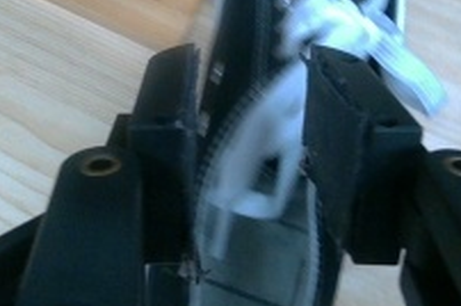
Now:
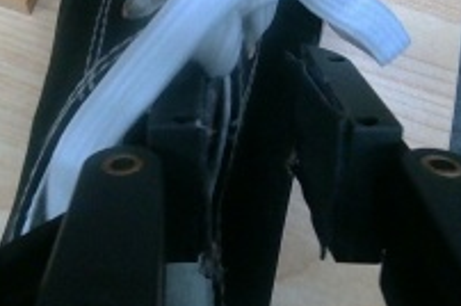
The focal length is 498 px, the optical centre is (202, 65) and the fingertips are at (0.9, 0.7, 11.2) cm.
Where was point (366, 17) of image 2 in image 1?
[417, 76]
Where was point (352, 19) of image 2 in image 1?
[408, 73]
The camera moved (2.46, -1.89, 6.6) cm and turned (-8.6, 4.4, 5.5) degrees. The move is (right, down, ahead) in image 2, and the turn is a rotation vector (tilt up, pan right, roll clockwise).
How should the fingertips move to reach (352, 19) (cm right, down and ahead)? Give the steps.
In image 1: (408, 73)
Lens distortion: small
With the camera's turn undone = (408, 73) rotated by (8.6, -4.4, -5.5) degrees = (363, -19)
Shift in y = -19 - 19 = -38 px
Pixels from centre = -19 - 65 = -84 px
Depth = (focal length * move down - pixels from centre * move ahead) / shift = (498 * (-1.89) - (-84) * 6.6) / (-38) = (-941.22 - (-554.4)) / (-38) = -386.82 / (-38) = 10.2 cm
Right of the camera = (x - centre x) * depth / focal length = (352 - 202) * 10.2 / 498 = 3.1 cm
Down from the camera = (y - centre y) * depth / focal length = (19 - 65) * 10.2 / 498 = -0.9 cm
Offset = (right, down, depth) - fingertips = (3.1, -0.9, 10.2) - (0.9, 0.7, 11.2) = (2.2, -1.6, -1.0) cm
Between the fingers? no
